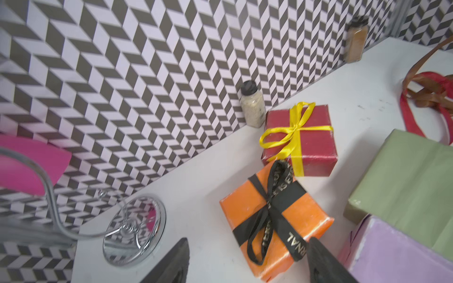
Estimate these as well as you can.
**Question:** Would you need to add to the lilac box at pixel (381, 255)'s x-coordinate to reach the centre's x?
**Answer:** No

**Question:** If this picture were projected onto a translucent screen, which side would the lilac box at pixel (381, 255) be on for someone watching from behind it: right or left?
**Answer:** Left

